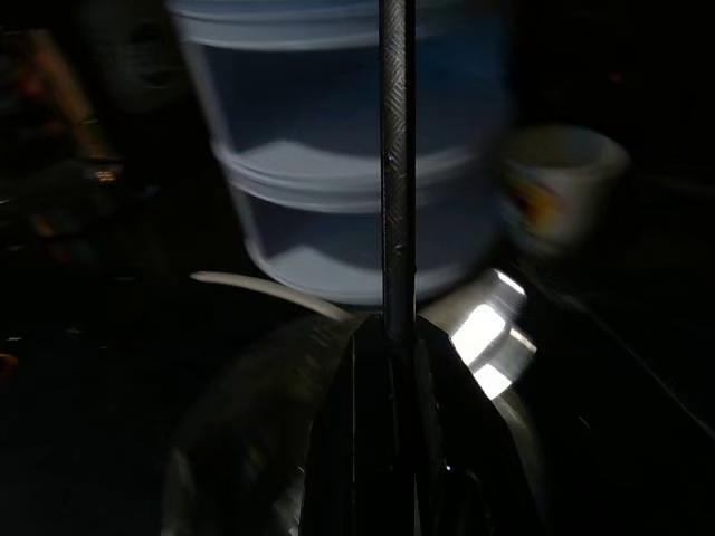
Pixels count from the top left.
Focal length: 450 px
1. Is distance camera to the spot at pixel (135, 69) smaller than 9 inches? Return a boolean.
false
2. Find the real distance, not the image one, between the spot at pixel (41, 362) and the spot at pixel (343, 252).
10.0 inches
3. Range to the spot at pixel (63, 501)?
10.4 inches
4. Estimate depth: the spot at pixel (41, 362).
14.0 inches
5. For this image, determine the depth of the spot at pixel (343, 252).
15.4 inches
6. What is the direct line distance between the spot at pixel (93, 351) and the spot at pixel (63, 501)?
4.8 inches
